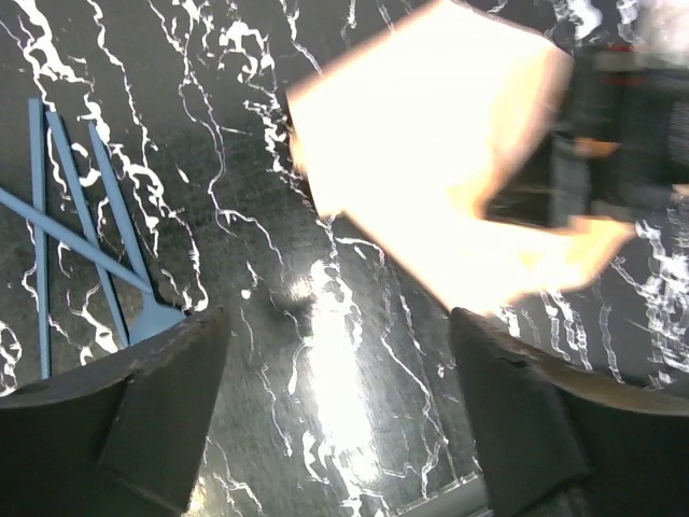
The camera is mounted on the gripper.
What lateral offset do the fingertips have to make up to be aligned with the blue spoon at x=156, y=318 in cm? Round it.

left by 12

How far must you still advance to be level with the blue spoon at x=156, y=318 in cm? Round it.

7

